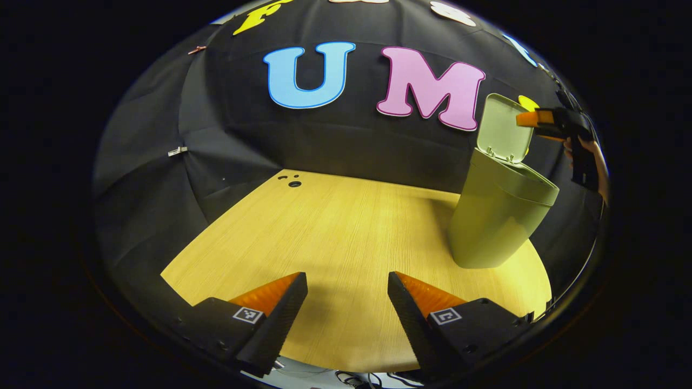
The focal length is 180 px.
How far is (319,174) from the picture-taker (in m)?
0.766

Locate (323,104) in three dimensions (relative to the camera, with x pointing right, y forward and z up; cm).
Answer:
(-7.8, 48.3, 35.3)

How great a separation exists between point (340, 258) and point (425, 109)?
54.8 centimetres

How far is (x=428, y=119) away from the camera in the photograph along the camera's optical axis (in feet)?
1.495

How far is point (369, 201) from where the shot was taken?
0.594m

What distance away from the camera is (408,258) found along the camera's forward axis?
38.1cm

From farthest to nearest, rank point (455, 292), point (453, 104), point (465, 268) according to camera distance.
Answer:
point (453, 104) > point (465, 268) > point (455, 292)

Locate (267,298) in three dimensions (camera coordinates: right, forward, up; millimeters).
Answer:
(-57, 96, -81)

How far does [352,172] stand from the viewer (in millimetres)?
673

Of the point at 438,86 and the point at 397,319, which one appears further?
the point at 438,86

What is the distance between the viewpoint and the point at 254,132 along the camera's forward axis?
1.935 ft

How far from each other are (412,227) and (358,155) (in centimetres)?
34.5

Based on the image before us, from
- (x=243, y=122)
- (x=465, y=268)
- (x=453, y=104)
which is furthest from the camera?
(x=243, y=122)

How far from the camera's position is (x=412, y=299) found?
0.318 feet

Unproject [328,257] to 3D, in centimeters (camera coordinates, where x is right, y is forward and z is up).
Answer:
(-4.2, 37.6, -15.1)

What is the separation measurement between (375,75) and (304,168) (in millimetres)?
502

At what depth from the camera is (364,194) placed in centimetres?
63.7

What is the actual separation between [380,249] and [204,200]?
2.649 feet

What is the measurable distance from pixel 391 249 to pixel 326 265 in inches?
6.56

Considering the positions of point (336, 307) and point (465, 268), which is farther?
point (465, 268)

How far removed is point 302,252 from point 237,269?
167 millimetres

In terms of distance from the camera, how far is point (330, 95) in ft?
1.512

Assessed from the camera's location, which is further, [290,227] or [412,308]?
[290,227]
